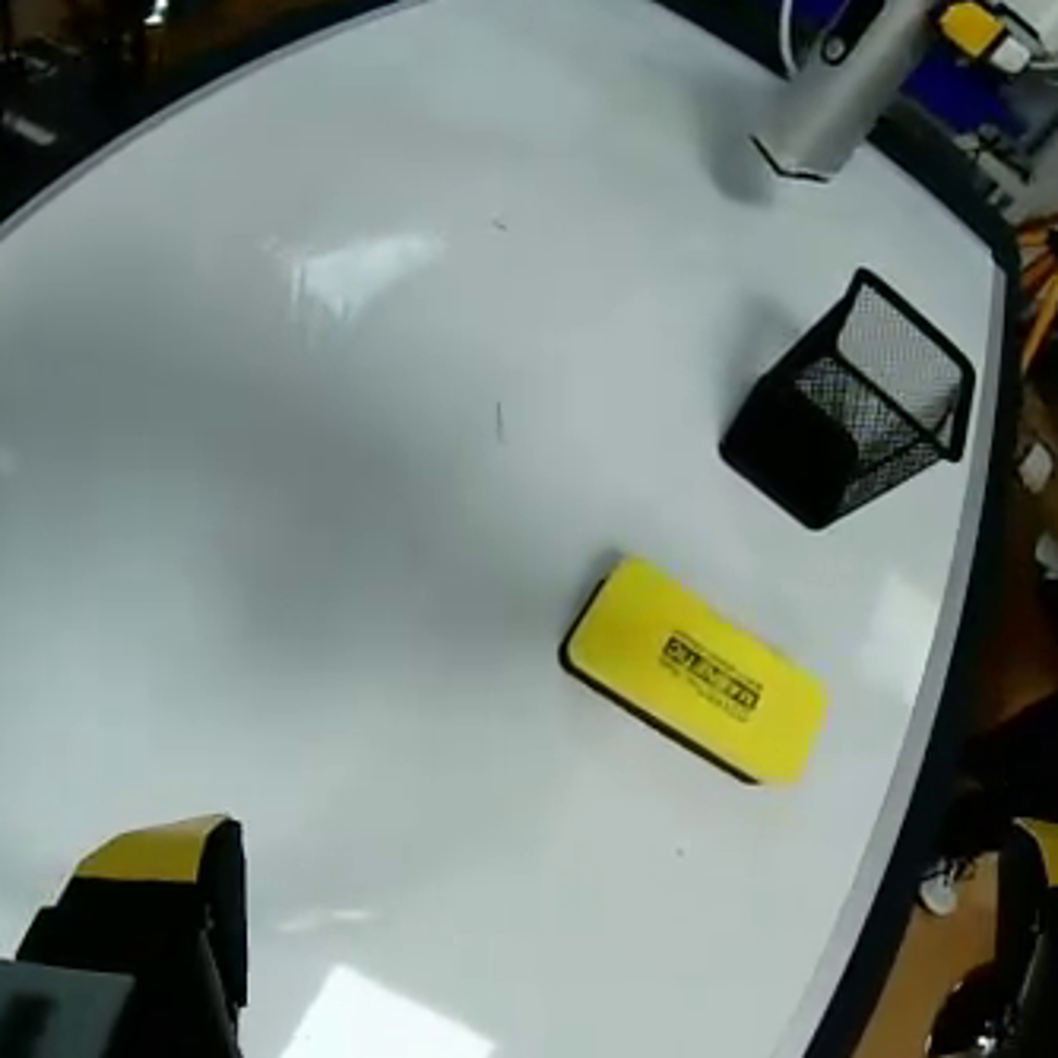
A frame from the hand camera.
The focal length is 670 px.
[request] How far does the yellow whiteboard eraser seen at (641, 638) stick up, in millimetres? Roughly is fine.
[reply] 25mm.
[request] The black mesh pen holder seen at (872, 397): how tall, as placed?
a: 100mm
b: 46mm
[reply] a
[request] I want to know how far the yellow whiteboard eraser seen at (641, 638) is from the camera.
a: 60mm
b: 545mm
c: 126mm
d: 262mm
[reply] d
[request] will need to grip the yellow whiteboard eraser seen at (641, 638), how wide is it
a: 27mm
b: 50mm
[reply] b
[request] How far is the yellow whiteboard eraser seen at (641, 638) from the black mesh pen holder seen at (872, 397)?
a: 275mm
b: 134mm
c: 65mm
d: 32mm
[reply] b
